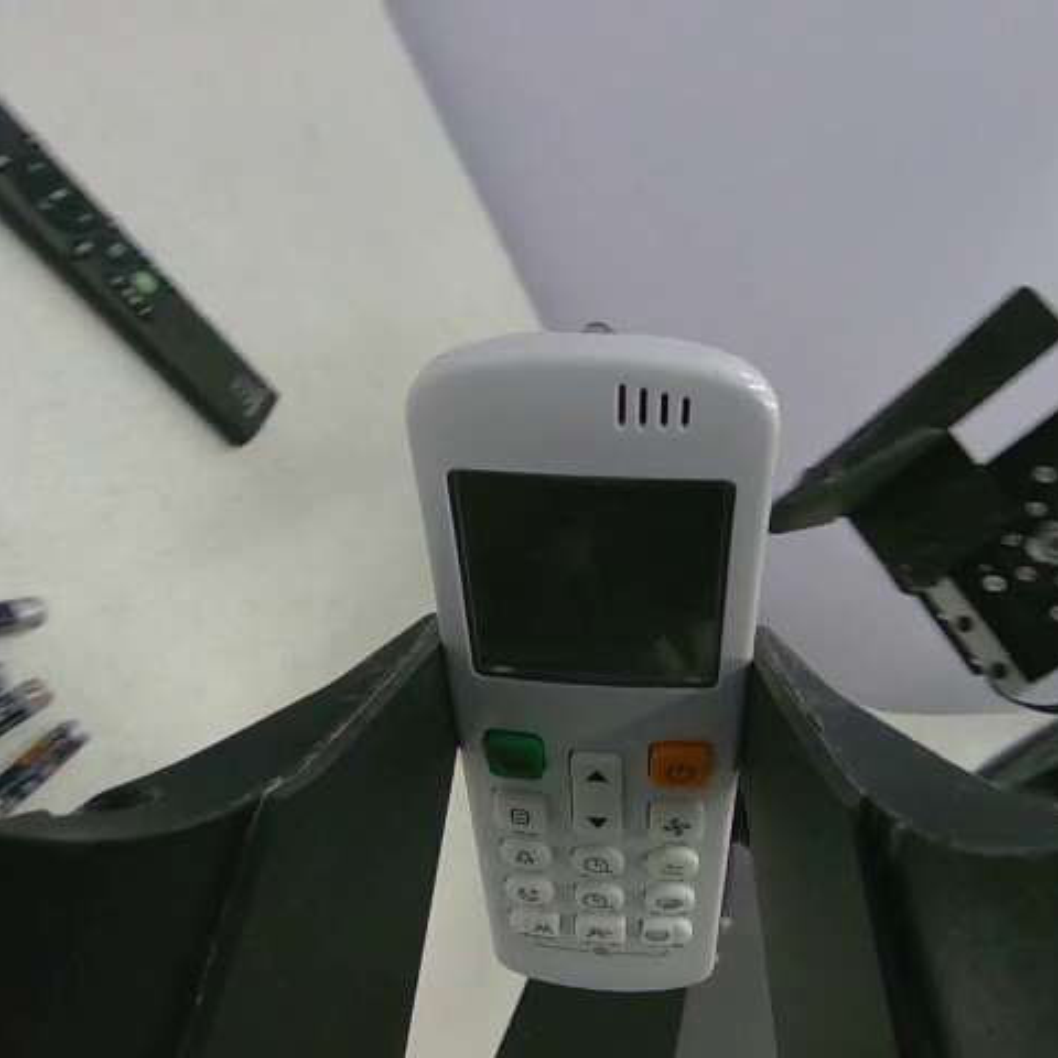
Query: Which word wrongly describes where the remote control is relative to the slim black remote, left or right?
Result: left
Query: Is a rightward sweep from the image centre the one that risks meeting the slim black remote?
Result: no
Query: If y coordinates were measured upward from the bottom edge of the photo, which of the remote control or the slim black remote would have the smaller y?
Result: the remote control
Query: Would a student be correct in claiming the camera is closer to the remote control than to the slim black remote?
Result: yes
